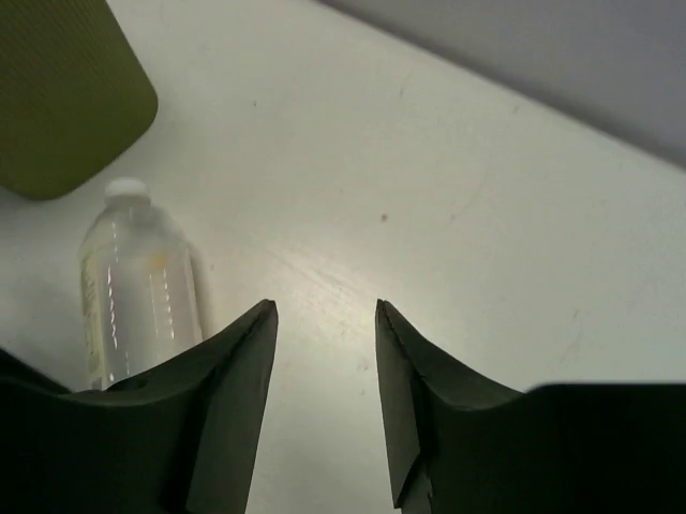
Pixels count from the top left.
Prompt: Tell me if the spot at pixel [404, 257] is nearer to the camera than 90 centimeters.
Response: Yep

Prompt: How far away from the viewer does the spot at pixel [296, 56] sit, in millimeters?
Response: Roughly 512 millimeters.

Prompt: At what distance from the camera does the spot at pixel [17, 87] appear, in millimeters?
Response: About 334 millimeters.

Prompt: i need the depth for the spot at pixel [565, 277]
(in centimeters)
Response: Around 42.8 centimeters.

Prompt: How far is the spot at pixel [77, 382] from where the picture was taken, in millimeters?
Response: Its depth is about 406 millimeters.

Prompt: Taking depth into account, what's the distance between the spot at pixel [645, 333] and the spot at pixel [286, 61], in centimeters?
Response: I'd say 49.5 centimeters.

